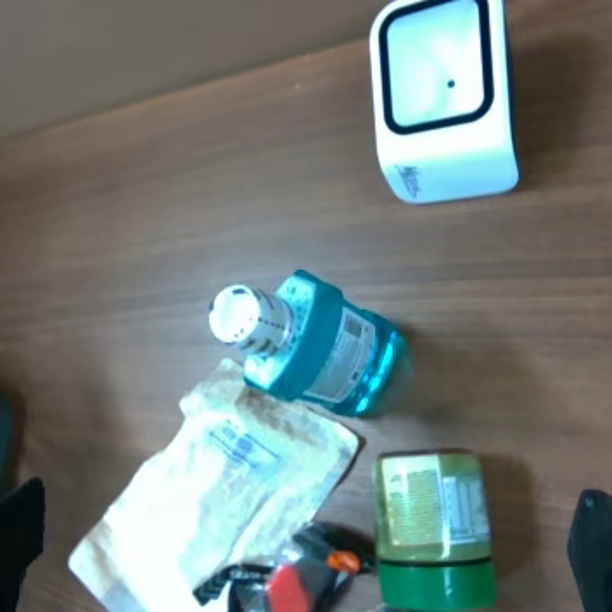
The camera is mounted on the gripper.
[INFO] the bottle at <324, 348> or the white pouch at <220, 498> nearest fingertips: bottle
